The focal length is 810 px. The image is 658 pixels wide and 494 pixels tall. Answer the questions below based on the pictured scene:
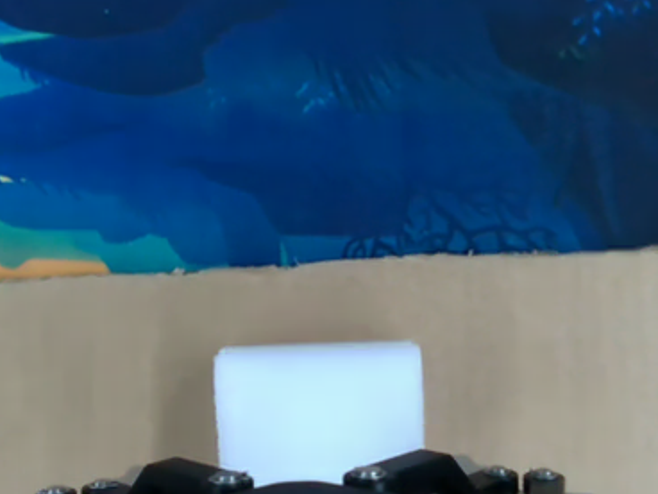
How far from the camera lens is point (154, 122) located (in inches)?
11.98

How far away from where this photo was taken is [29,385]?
0.973ft

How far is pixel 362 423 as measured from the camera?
0.870 feet

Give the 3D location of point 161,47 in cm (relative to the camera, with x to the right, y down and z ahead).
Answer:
(-6.3, -7.5, 30.5)

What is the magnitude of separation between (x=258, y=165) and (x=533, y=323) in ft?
0.388

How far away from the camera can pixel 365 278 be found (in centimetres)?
30.1

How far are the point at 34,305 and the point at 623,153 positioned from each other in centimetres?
22.7

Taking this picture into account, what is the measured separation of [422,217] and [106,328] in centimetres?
12.6

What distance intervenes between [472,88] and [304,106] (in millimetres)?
64

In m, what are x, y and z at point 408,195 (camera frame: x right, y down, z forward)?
(0.030, -0.019, 0.305)

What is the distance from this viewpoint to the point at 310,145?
30.5 centimetres

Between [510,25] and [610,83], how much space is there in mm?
43

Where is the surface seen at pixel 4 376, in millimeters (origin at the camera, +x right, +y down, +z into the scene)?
(-120, 48, 296)

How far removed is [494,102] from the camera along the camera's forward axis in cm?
30.7

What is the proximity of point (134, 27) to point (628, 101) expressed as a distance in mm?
188

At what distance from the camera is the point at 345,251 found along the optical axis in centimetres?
30.4

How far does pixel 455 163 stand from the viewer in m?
0.306

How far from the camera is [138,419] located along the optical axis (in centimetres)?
29.8
